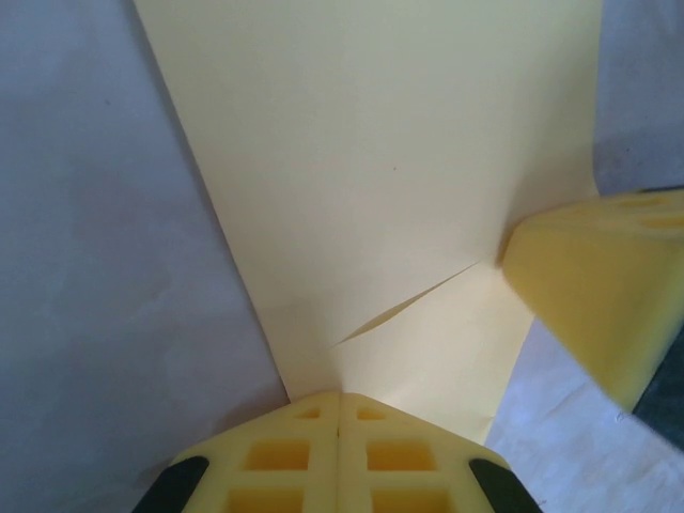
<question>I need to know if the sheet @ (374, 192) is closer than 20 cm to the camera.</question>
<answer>yes</answer>
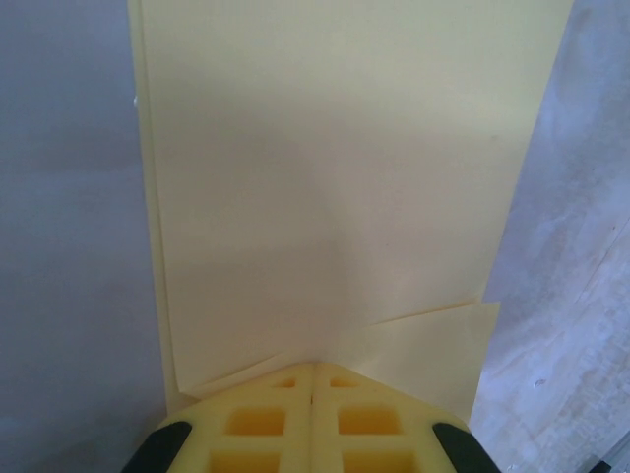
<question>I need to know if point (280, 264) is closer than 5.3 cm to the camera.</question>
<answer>no</answer>
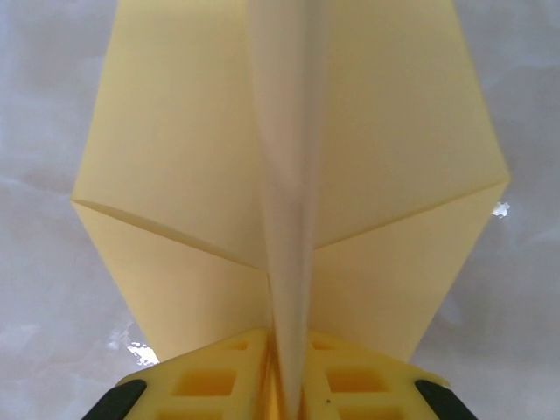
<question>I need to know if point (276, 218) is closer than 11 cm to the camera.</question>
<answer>yes</answer>
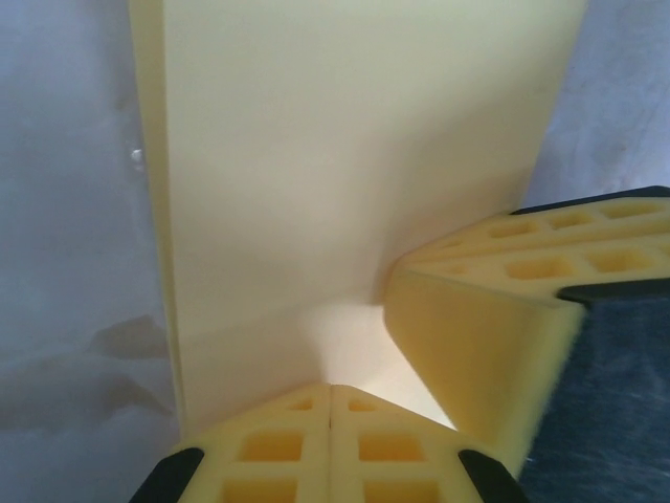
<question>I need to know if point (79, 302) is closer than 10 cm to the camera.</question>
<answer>yes</answer>
